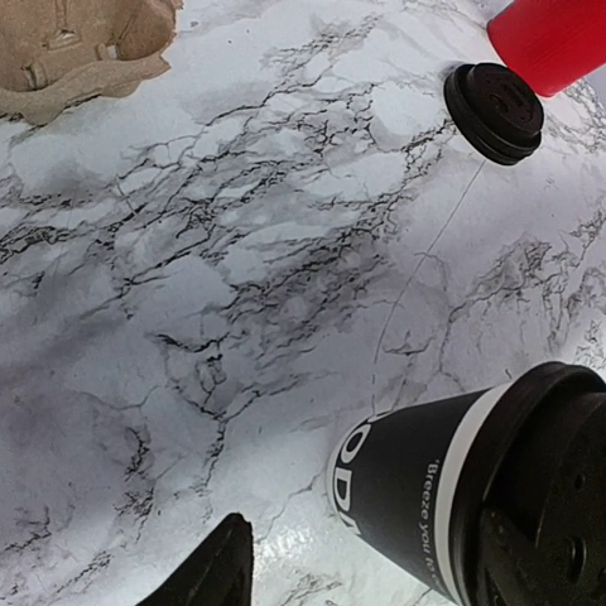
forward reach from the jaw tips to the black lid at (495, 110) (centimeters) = 24.6
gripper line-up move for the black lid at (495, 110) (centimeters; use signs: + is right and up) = (+9.6, +10.5)
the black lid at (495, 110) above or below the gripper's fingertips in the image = above
